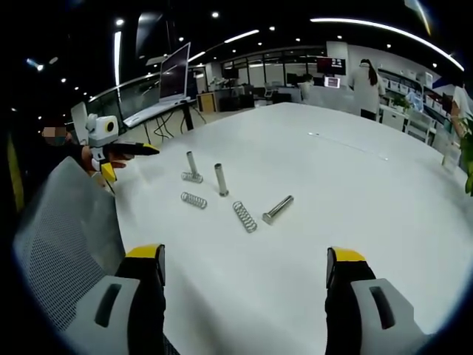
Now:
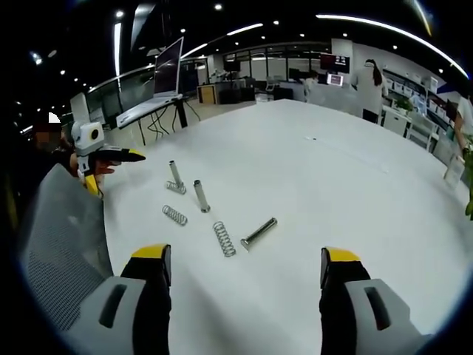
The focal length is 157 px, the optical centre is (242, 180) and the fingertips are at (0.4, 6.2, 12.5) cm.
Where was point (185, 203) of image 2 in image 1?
[203, 190]
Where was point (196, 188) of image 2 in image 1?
[216, 170]
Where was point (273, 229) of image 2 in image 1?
[291, 205]
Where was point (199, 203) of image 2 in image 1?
[218, 187]
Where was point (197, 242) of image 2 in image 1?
[218, 221]
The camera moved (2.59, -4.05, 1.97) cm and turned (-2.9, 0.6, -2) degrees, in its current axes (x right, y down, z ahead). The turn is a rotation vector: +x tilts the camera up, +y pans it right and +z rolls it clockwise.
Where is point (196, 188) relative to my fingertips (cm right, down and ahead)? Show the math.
In image 1: (216, 170)
Lens distortion: small
Without the rotation = (216, 170) rotated by (2.9, -0.6, 2) degrees = (215, 161)
Parallax in y = 161 - 188 = -27 px
Pixels from centre = 161 - 180 = -19 px
Depth = (focal length * move down - pixels from centre * move ahead) / parallax = (157 * (-4.05) - (-19) * 1.97) / (-27) = (-635.85 - (-37.43)) / (-27) = -598.42 / (-27) = 22.2 cm
Right of the camera ~ -6.8 cm
Down from the camera ~ 1.1 cm
From the fingertips = (right, down, depth) - fingertips = (-6.8, 1.1, 22.2) - (0.4, 6.2, 12.5) = (-7.2, -5.1, 9.7) cm
If I closed now, would that point be between the fingertips? no
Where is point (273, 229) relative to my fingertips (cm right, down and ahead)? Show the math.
In image 1: (291, 205)
Lens distortion: small
Without the rotation = (291, 205) rotated by (2.9, -0.6, 2) degrees = (288, 198)
Parallax in y = 198 - 229 = -31 px
Pixels from centre = 198 - 180 = 18 px
Depth = (focal length * move down - pixels from centre * move ahead) / parallax = (157 * (-4.05) - 18 * 1.97) / (-31) = (-635.85 - 35.46) / (-31) = -671.31 / (-31) = 21.7 cm
Right of the camera ~ 4.5 cm
Down from the camera ~ 7.0 cm
From the fingertips = (right, down, depth) - fingertips = (4.5, 7.0, 21.7) - (0.4, 6.2, 12.5) = (4.1, 0.8, 9.2) cm
If I closed now, would that point be between the fingertips? no
